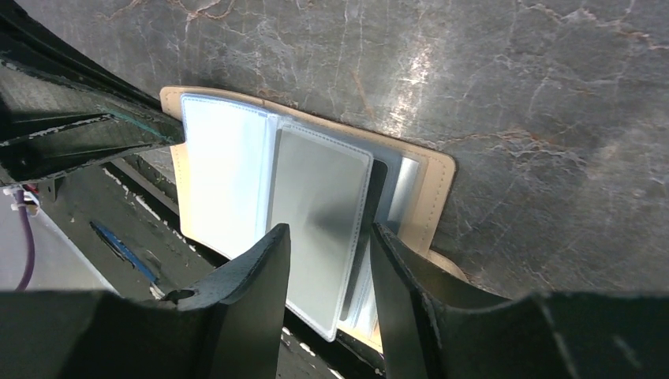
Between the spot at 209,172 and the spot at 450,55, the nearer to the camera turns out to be the spot at 450,55.
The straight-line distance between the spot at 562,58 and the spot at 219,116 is 0.147 m.
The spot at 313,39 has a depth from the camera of 0.153 m.
